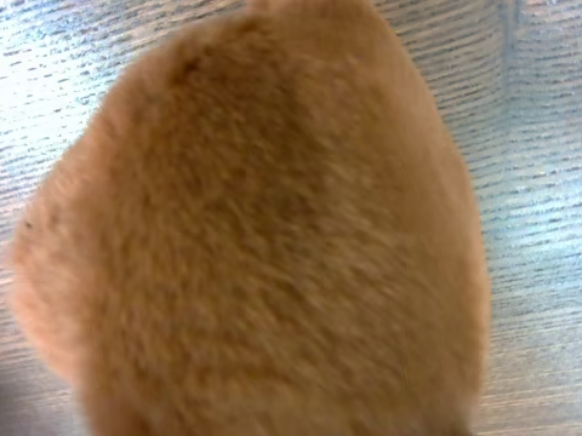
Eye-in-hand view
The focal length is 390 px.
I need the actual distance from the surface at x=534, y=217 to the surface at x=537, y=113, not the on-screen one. Around 0.034 m.
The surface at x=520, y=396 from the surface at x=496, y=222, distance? Around 0.090 m.
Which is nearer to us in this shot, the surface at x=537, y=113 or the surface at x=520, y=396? The surface at x=537, y=113.
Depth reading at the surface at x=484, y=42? Around 0.096 m.
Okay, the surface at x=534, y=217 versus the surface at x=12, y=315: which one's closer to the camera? The surface at x=534, y=217.
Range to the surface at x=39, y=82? Around 0.109 m.
